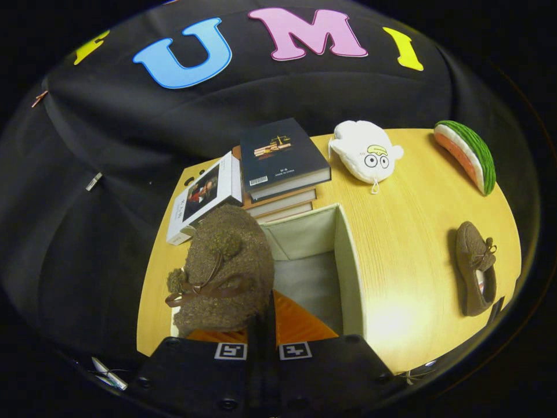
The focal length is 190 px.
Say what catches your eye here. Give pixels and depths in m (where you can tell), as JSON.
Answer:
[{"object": "white book", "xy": [203, 198], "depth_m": 0.422}, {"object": "wooden table", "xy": [409, 233], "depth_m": 0.330}, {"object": "open storage box", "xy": [348, 261]}, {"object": "watermelon-slice toy", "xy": [467, 154]}, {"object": "brown fuzzy shoe", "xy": [226, 273]}, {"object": "white plush toy", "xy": [365, 151], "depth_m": 0.374}]

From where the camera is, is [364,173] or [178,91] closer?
[364,173]

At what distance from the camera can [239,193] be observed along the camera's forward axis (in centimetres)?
37.9

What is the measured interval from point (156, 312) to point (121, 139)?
765 mm

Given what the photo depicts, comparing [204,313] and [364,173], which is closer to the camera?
[204,313]

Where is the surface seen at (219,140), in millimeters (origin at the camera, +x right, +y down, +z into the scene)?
(-226, -308, 674)

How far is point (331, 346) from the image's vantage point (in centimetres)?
5.9

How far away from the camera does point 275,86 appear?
50.9cm

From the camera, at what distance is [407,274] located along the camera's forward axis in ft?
0.92

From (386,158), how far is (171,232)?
589mm

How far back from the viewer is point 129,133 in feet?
1.75

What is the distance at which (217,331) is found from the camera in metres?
0.08

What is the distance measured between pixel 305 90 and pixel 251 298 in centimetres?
68.7

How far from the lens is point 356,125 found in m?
0.41

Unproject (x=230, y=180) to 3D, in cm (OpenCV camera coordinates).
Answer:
(-9.9, -6.7, 38.0)

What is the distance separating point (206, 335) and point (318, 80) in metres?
0.73

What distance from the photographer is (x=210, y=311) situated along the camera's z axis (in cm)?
9.2

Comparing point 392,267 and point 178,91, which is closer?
point 392,267
